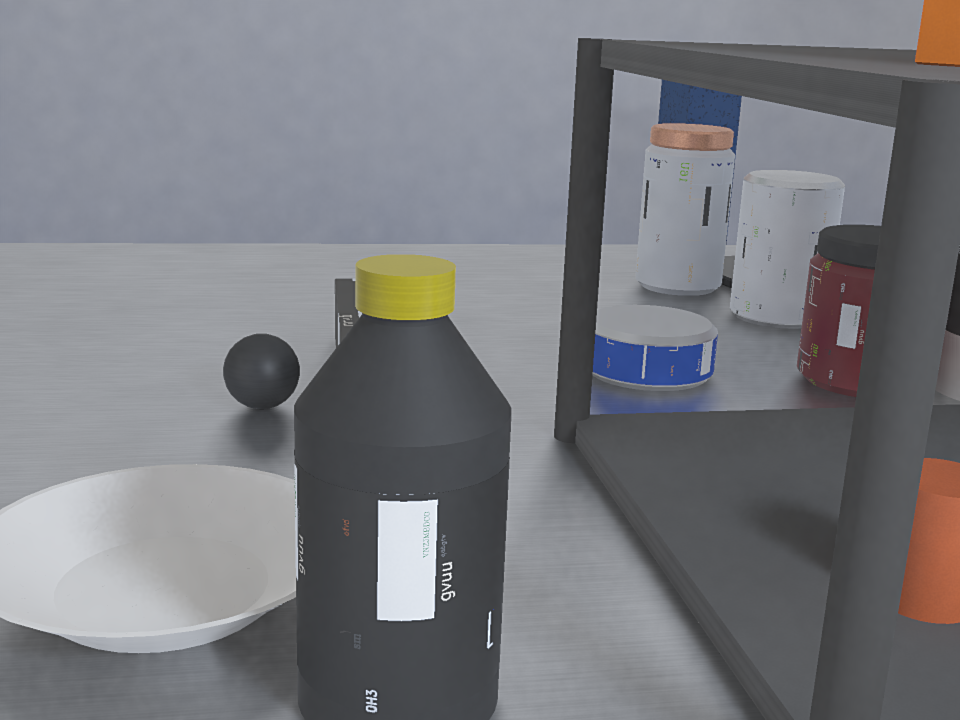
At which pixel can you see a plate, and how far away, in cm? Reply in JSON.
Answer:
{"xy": [149, 556], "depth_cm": 45.8}

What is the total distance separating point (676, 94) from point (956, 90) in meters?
2.489

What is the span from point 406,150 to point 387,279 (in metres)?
3.313

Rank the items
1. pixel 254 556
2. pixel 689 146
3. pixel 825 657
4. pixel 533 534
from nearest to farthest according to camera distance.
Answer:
pixel 825 657, pixel 254 556, pixel 533 534, pixel 689 146

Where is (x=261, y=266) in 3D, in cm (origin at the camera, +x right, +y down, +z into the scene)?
(-19.0, -8.1, 97.9)

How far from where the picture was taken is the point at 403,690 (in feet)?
1.123

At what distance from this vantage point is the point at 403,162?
3.578 metres

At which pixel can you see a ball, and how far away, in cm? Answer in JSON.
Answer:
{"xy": [261, 371], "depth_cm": 61.5}

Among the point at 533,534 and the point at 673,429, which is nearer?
the point at 533,534

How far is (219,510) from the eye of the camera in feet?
1.591

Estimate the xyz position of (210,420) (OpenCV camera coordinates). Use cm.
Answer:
(-14.8, 3.3, 61.9)

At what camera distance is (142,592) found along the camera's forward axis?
431 mm

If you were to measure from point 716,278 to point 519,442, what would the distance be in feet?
1.285

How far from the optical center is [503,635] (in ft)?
1.373

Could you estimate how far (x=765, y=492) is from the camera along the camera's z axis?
0.522 m

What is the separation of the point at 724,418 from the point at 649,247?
341 millimetres

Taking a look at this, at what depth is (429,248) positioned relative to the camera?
1.078 m

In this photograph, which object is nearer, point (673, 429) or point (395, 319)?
point (395, 319)

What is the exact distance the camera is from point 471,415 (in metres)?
0.329
